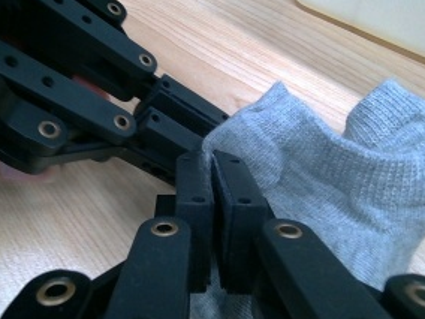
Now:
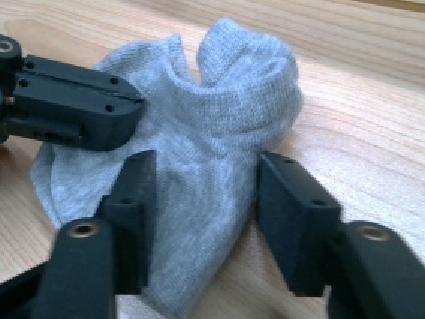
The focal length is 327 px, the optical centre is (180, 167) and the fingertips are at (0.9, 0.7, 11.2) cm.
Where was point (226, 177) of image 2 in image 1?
[388, 256]
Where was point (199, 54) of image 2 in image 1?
[358, 111]
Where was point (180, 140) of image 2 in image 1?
[317, 201]
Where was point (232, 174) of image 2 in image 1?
[392, 253]
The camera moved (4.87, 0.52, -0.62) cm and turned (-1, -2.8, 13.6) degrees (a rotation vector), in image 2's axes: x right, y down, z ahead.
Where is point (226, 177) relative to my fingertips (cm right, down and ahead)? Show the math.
In image 1: (388, 256)
Lens distortion: small
Corrected for the turn = (388, 256) rotated by (1, 2.8, -13.6) degrees = (425, 198)
Parallax in x = 425 - 226 = 199 px
Pixels from centre = 425 - 180 = 245 px
Depth = (focal length * move right - pixels from centre * move ahead) / parallax = (327 * 4.87 - 245 * (-0.62)) / 199 = (1592.49 - (-151.9)) / 199 = 1744.39 / 199 = 8.8 cm
Right of the camera = (x - centre x) * depth / focal length = (226 - 180) * 8.8 / 327 = 1.2 cm
Down from the camera = (y - centre y) * depth / focal length = (177 - 167) * 8.8 / 327 = 0.3 cm
Offset = (right, down, depth) - fingertips = (1.2, 0.3, 8.8) - (0.9, 0.7, 11.2) = (0.3, -0.4, -2.4) cm
Would the fingertips close on that exact spot? maybe
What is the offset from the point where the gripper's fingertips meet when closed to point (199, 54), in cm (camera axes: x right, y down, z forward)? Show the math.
In image 1: (358, 111)
Lens distortion: small
Corrected for the turn = (358, 111) rotated by (1, 2.8, -13.6) degrees = (360, 60)
Parallax in x = 360 - 199 = 161 px
Pixels from centre = 360 - 180 = 180 px
Depth = (focal length * move right - pixels from centre * move ahead) / parallax = (327 * 4.87 - 180 * (-0.62)) / 161 = (1592.49 - (-111.6)) / 161 = 1704.09 / 161 = 10.6 cm
Right of the camera = (x - centre x) * depth / focal length = (199 - 180) * 10.6 / 327 = 0.6 cm
Down from the camera = (y - centre y) * depth / focal length = (54 - 167) * 10.6 / 327 = -3.7 cm
Offset = (right, down, depth) - fingertips = (0.6, -3.7, 10.6) - (0.9, 0.7, 11.2) = (-0.3, -4.4, -0.6) cm
Would the fingertips close on that exact spot? no
